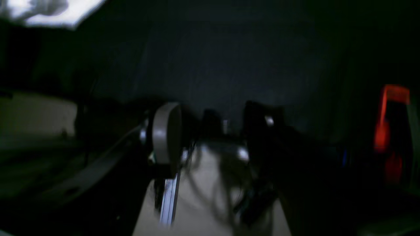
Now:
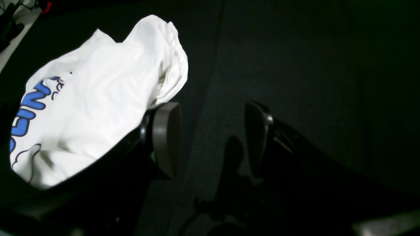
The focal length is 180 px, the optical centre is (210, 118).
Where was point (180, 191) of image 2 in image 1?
[160, 11]
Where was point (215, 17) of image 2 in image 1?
out of view
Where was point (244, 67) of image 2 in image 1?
out of view
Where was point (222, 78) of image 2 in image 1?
out of view
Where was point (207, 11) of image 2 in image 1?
out of view
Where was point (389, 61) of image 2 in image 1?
out of view
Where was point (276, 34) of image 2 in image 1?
out of view
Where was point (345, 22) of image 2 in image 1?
out of view
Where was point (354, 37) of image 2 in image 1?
out of view
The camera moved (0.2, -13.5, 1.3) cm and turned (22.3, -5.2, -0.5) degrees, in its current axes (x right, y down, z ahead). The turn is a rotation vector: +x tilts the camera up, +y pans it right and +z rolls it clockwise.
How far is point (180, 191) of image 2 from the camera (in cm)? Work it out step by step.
Match in image 1: (160, 11)
Lens distortion: small
With the camera's turn undone = (160, 11) rotated by (-22.3, 5.2, 0.5) degrees = (183, 92)
Shift in y = 92 - 191 = -99 px
Pixels from centre = 92 - 118 = -26 px
Depth = (focal length * move down - pixels from centre * move ahead) / shift = (180 * (-13.5) - (-26) * 1.3) / (-99) = (-2430 - (-33.8)) / (-99) = -2396.2 / (-99) = 24.2 cm
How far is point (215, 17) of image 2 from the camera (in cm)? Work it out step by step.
Match in image 1: out of view, so can't triangulate
Depth by eye: about 35.6 cm
